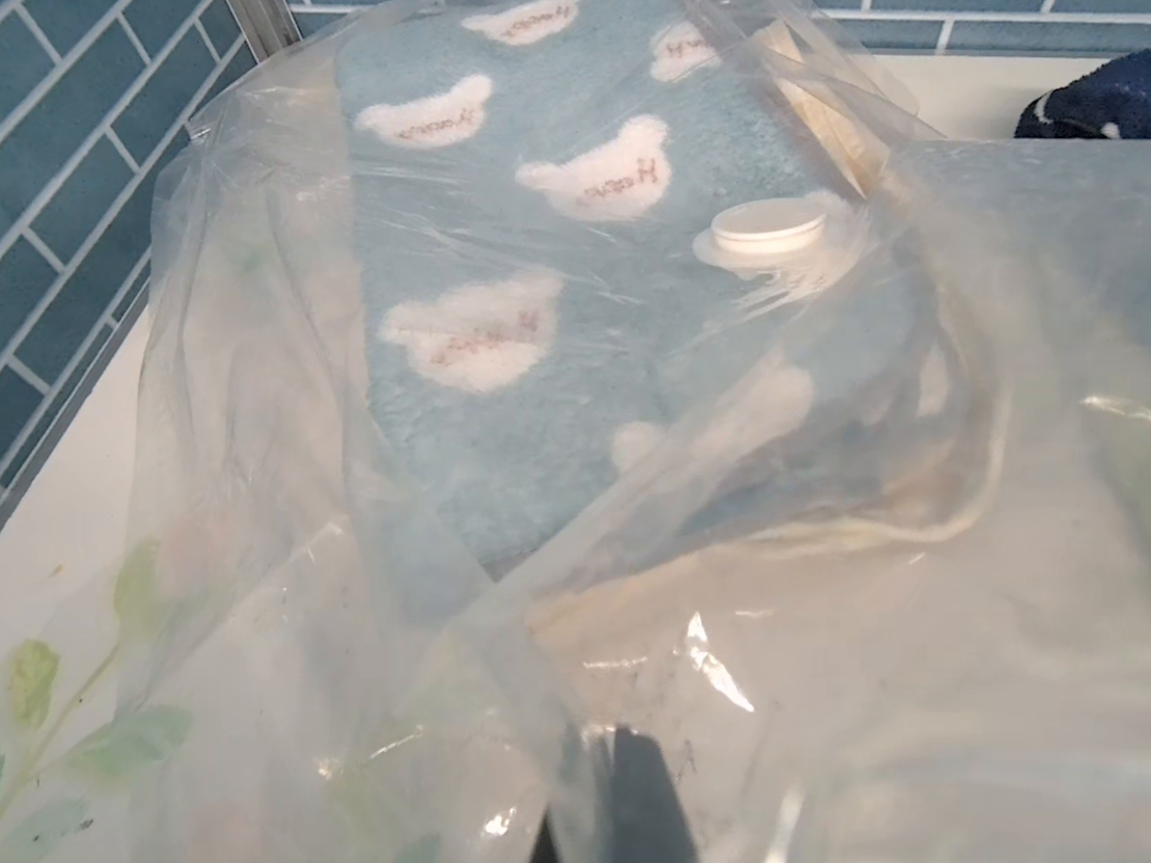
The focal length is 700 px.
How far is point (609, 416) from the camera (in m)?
0.26
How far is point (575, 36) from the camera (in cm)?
39.3
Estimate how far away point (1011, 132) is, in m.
0.46
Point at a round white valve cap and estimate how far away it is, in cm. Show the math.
Position in the image: (769, 227)
Opposite edges: (711, 230), (824, 223)
Size in the image = √((824 - 711)² + (230 - 223)²) = 113 px
Physical size ≈ 4.7 cm
Depth = focal length × physical size / size in the image = 700 × 4.7 / 113 = 29.1 cm
